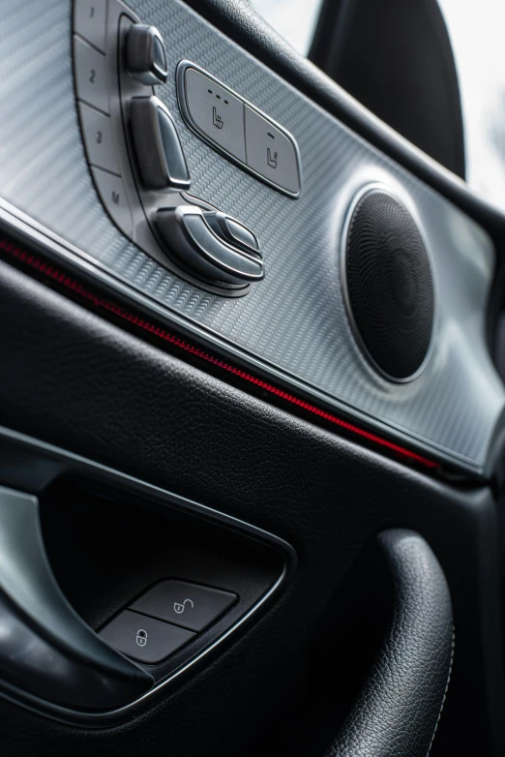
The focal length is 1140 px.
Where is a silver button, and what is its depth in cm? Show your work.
Location: (216, 112)
Edge pixels: (187, 70), (245, 161)
Apparent size = sqrt((245 - 187)^2 + (161 - 70)^2) = 108 px
Actual size ≈ 4.0 cm
Depth = focal length * actual size / apparent size = 1140 * 4.0 / 108 = 42.2 cm
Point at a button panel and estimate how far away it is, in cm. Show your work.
Location: (165, 620)
Edge pixels: (107, 643), (230, 591)
Apparent size = sqrt((230 - 107)^2 + (643 - 591)^2) = 134 px
Actual size ≈ 4.8 cm
Depth = focal length * actual size / apparent size = 1140 * 4.8 / 134 = 40.8 cm
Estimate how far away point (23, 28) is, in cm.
36.2
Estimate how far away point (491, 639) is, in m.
0.540
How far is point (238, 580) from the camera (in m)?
0.426
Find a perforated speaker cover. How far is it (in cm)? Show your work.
Location: (388, 286)
Edge pixels: (376, 189), (401, 378)
Apparent size = sqrt((401 - 376)^2 + (378 - 189)^2) = 191 px
Actual size ≈ 8.4 cm
Depth = focal length * actual size / apparent size = 1140 * 8.4 / 191 = 50.1 cm
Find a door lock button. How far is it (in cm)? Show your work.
Location: (185, 603)
Edge pixels: (133, 602), (232, 604)
Apparent size = sqrt((232 - 133)^2 + (604 - 602)^2) = 99 px
Actual size ≈ 3.6 cm
Depth = focal length * actual size / apparent size = 1140 * 3.6 / 99 = 41.5 cm
